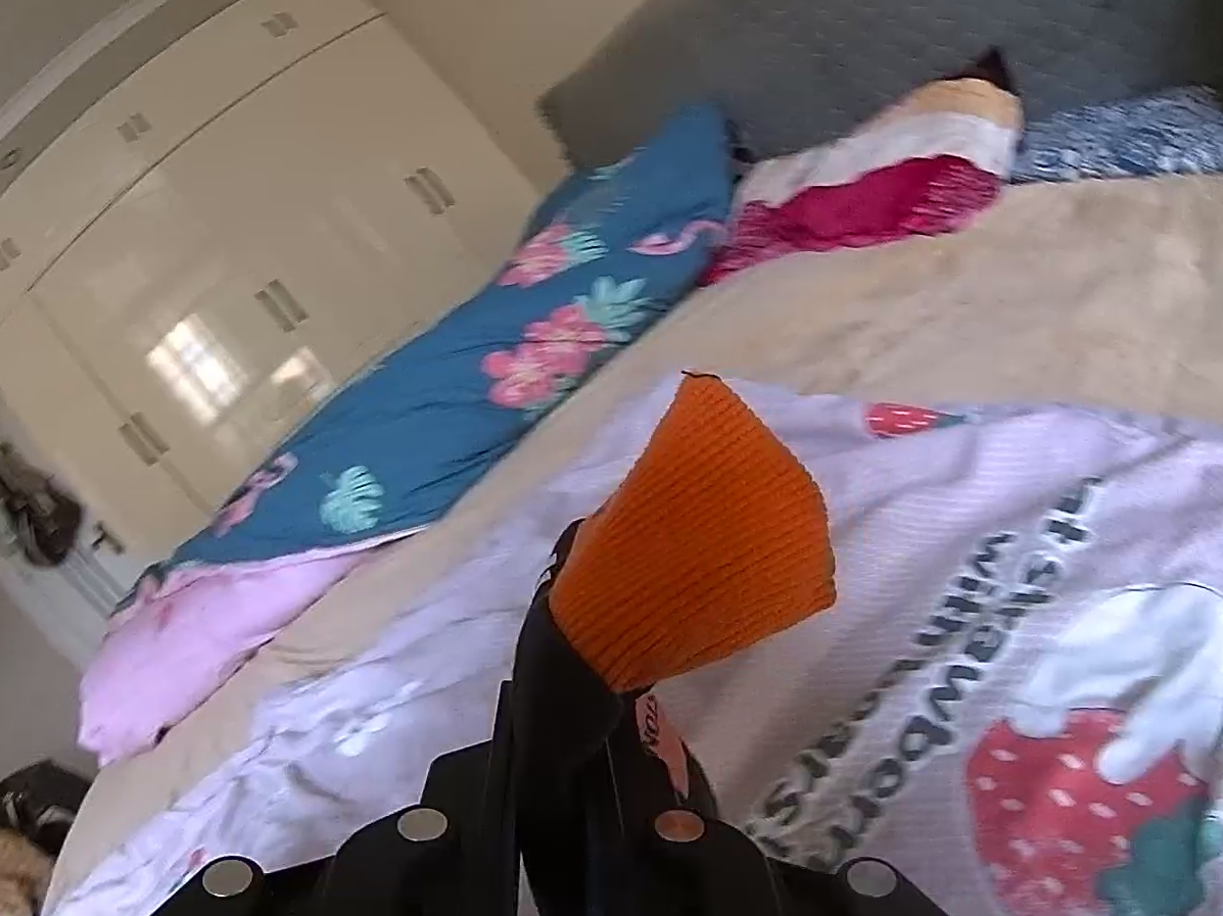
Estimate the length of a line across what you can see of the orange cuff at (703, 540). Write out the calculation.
Actual size ≈ 4.6 cm
Edges: (580, 658), (795, 455)
Size in the image = √((795 - 580)² + (658 - 455)²) = 296 px
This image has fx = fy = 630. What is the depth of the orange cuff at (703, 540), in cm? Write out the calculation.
Depth = focal length × actual size / size in the image = 630 × 4.6 / 296 = 9.8 cm
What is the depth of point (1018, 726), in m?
0.18
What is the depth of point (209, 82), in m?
1.86
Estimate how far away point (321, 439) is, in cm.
99.9
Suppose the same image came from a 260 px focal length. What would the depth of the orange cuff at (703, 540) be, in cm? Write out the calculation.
Depth = focal length × actual size / size in the image = 260 × 4.6 / 296 = 4.0 cm
